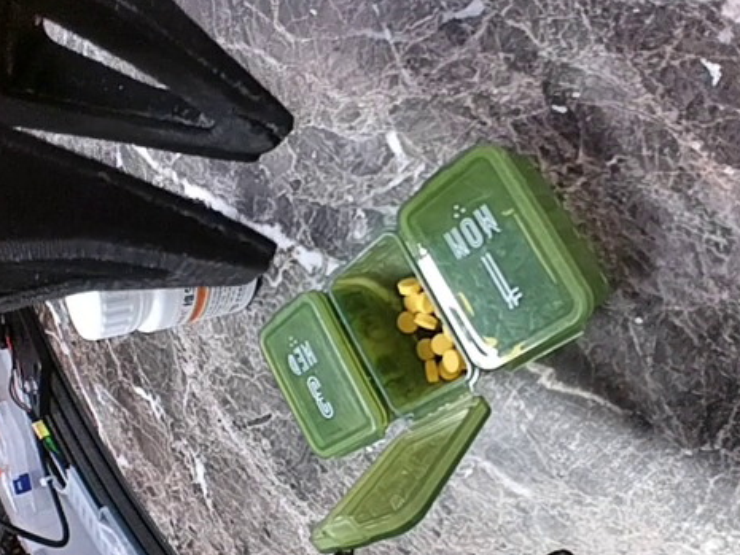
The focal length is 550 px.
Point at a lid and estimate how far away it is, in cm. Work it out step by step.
Pixel: (328, 390)
Opposite edges: (287, 307), (357, 448)
Size in pixels = √((357 − 287)² + (448 − 307)²) = 157 px
Actual size ≈ 4.0 cm
Depth = focal length × actual size ÷ size in pixels = 550 × 4.0 ÷ 157 = 14.0 cm
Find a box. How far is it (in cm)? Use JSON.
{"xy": [502, 260], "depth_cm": 10.3}
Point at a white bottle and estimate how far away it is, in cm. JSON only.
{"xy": [102, 314], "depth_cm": 12.9}
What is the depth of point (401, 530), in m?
0.080
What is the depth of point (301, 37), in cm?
15.1
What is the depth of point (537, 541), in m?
0.138
